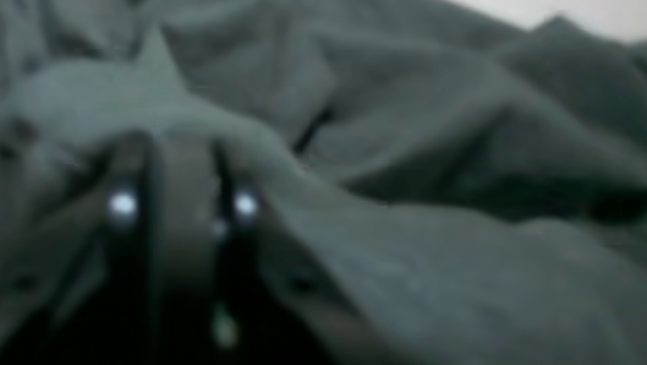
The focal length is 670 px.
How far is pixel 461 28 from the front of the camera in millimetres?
283

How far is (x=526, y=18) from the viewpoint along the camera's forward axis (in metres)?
0.332

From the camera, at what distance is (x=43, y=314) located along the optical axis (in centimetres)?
7.5

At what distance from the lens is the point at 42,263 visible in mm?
85

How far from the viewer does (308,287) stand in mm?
89
